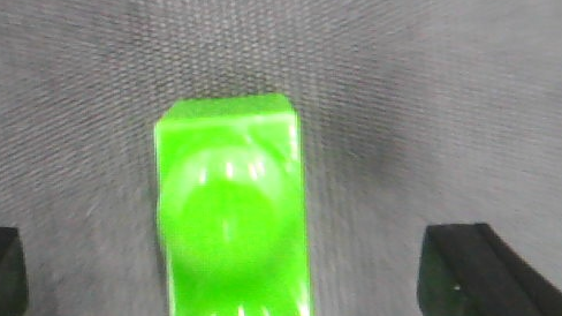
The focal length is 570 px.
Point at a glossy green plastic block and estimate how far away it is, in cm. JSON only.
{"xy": [230, 163], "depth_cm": 10.3}
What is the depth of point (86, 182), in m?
0.150
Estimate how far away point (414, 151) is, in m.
0.146
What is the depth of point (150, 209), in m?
0.151
